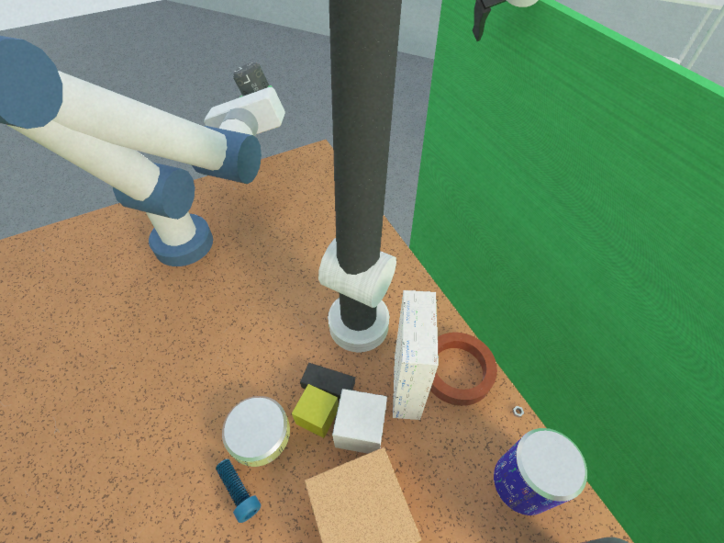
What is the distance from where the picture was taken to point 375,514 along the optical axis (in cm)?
46.9

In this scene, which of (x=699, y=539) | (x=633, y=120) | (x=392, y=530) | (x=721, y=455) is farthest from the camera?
(x=699, y=539)

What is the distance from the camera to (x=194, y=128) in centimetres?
61.6

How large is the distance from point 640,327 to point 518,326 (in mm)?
350

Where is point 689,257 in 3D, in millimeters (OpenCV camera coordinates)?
(473, -20, 611)

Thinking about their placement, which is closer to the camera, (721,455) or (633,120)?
(633,120)

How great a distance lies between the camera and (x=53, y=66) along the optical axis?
0.429 metres

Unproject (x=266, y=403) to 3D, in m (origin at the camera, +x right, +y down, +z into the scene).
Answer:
(-0.129, 0.179, 0.568)

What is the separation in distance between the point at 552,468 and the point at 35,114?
647 millimetres

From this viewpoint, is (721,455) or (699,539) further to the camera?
(699,539)

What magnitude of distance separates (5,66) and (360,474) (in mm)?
547

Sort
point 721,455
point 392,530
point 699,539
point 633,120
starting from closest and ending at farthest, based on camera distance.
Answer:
1. point 392,530
2. point 633,120
3. point 721,455
4. point 699,539

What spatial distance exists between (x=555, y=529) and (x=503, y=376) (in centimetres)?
19.8

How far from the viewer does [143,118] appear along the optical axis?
53.6 cm

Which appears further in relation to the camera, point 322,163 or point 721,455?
point 322,163

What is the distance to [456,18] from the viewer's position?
861mm

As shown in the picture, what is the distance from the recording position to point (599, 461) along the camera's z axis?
97.6cm

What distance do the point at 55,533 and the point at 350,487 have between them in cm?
36.6

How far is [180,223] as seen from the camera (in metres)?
0.711

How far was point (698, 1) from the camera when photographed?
1348 mm

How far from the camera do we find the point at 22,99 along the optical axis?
40.7 cm

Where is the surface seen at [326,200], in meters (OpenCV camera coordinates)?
(-0.073, -0.144, 0.857)

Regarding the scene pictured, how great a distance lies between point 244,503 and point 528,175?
29.42 inches
